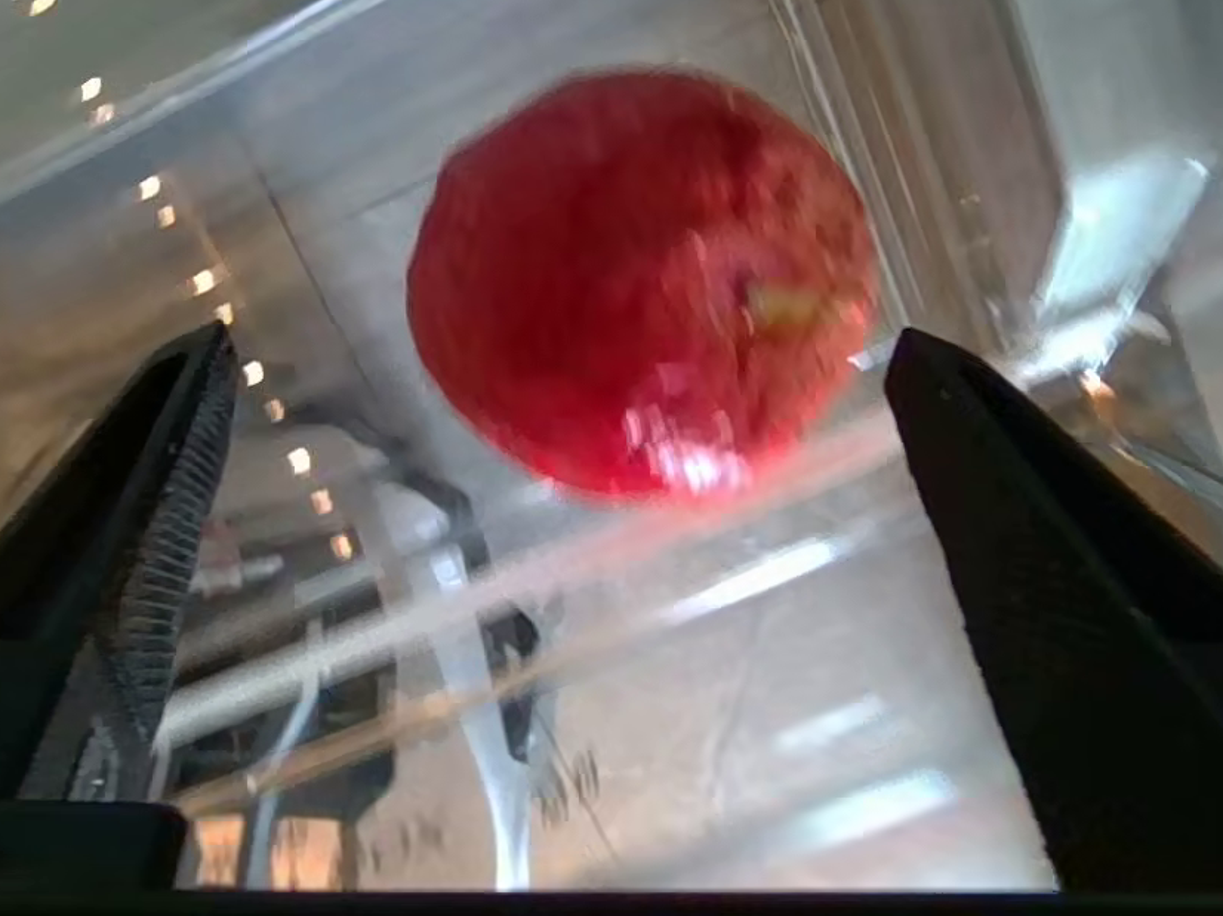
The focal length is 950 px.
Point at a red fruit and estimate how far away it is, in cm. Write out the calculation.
Location: (638, 281)
Edges: (506, 452), (771, 108)
Size in the image = √((771 - 506)² + (452 - 108)²) = 434 px
Physical size ≈ 6.6 cm
Distance from the camera = focal length · physical size / size in the image = 950 · 6.6 / 434 = 14.4 cm
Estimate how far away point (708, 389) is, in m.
0.138
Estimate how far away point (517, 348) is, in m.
0.141
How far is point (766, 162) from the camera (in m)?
0.138
